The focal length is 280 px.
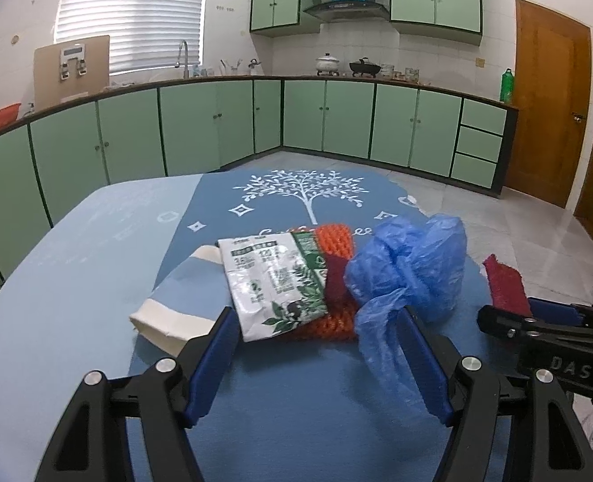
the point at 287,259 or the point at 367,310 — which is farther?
the point at 287,259

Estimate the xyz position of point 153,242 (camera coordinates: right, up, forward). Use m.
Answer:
(-0.167, -0.002, 0.288)

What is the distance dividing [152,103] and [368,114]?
1.656 metres

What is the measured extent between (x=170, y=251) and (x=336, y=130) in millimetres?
2289

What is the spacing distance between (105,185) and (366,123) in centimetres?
199.9

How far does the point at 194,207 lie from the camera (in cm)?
36.2

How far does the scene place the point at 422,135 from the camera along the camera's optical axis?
189.0 centimetres

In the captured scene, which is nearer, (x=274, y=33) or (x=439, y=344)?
(x=439, y=344)

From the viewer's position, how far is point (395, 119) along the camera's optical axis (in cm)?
194.8

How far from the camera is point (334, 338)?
0.586ft

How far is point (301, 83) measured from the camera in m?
2.226

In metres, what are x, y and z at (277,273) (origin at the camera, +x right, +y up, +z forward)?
(-0.012, -0.021, 0.176)

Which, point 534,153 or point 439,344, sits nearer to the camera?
point 439,344

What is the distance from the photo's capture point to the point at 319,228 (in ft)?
0.887

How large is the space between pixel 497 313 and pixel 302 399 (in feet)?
0.428

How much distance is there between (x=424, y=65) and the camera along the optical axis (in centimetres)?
197.0

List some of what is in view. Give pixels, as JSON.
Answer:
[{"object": "orange net", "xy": [336, 246]}]

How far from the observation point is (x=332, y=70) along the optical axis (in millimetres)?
2237
